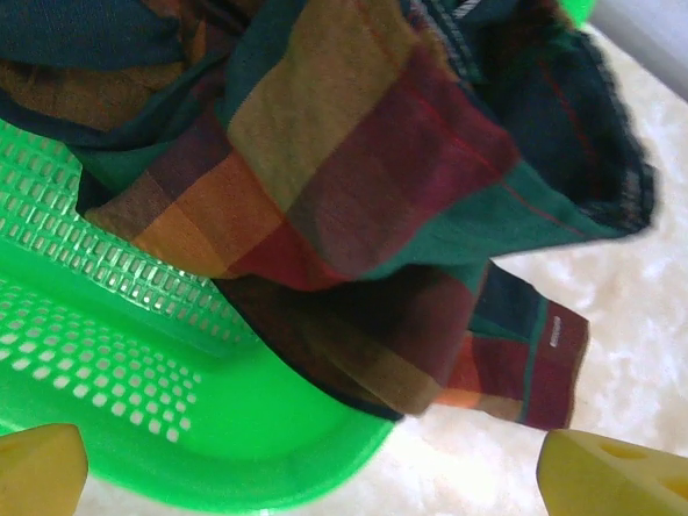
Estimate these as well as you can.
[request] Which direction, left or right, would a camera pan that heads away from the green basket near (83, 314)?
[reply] right
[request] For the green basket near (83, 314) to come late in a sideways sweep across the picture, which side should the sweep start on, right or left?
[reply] right
